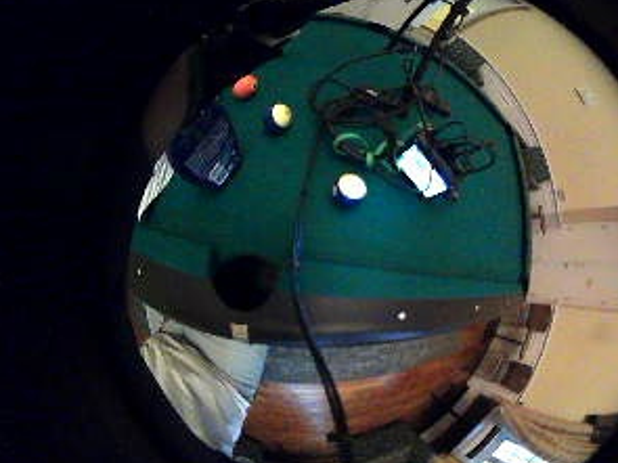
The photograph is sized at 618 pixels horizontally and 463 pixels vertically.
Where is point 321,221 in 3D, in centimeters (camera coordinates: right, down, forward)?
(2.3, -2.0, 30.5)

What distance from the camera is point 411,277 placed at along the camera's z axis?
26.4 cm

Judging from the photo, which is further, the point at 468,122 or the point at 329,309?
the point at 468,122

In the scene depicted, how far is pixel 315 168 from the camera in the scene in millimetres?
314

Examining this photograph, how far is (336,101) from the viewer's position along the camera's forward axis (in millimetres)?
308

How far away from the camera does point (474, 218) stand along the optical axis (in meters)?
0.322

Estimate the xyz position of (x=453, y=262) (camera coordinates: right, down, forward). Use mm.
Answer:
(383, 82, 304)

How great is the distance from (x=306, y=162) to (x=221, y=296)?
0.291 m

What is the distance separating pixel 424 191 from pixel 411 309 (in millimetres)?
255

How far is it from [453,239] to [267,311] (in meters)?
0.477

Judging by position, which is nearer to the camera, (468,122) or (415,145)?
(415,145)

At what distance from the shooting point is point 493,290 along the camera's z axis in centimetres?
25.6

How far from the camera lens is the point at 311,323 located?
246 millimetres

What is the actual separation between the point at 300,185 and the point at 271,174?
0.061 metres

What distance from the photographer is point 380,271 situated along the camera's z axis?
265mm

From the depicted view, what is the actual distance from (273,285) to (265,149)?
10.23 inches

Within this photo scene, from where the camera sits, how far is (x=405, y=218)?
1.024 feet

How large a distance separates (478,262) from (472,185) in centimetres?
27.3

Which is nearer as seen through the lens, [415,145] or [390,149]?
[415,145]

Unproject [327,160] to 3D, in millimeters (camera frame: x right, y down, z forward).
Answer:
(33, -149, 318)

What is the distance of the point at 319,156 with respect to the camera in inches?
12.50
